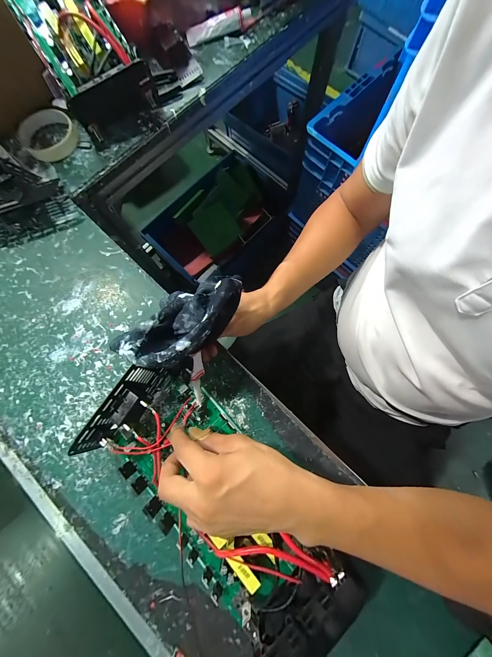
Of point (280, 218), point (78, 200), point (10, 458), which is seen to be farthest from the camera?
point (280, 218)

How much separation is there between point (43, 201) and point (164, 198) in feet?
3.305

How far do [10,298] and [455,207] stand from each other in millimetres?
529

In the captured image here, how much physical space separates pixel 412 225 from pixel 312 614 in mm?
377

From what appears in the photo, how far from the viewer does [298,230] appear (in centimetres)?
85.5

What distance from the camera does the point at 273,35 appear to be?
0.438 metres

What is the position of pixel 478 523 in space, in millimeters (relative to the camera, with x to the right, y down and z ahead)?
(201, 168, 201)

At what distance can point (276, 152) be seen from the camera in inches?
39.13

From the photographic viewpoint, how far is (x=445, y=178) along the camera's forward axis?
194mm

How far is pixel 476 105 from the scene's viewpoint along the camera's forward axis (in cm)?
16.7

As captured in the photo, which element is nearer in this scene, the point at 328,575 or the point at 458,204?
the point at 458,204

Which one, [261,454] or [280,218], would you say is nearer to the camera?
[261,454]

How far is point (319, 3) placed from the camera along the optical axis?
0.463 m

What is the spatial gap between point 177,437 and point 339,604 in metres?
0.211

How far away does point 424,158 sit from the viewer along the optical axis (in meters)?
0.208

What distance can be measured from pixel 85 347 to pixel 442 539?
1.397 ft

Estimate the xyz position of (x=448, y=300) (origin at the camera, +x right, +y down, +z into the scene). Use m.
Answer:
(0.190, -0.026, 0.218)

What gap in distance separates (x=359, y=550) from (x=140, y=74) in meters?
0.629

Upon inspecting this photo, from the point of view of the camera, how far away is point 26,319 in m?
0.325

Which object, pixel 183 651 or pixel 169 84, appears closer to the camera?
pixel 183 651

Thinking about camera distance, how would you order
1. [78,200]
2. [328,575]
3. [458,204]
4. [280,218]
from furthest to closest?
1. [280,218]
2. [78,200]
3. [328,575]
4. [458,204]

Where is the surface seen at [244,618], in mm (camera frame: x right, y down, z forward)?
(-1, 300, 241)

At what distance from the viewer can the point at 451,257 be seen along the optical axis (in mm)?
196
